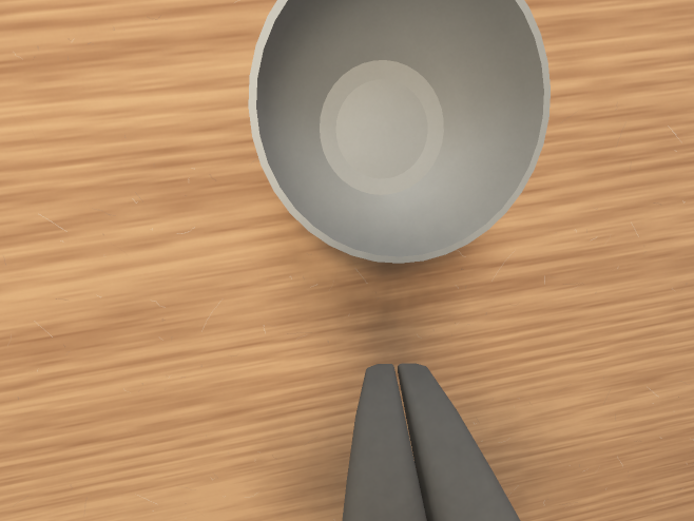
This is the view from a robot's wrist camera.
The estimated depth of the bowl seen at (399, 108) from the camera is 171 mm.
In terms of distance to the camera, between the point at (41, 81) and the point at (563, 294) the larger belongs to the point at (563, 294).
Between the point at (41, 81) and the bowl seen at (399, 108), the distance is 175 mm.
The distance between the lens and the point at (630, 157) is 200 mm.
Relative to the camera, the point at (527, 226) sits at a depth of 200 mm.
Along the camera's viewing axis, the point at (463, 401) is 221 mm out.
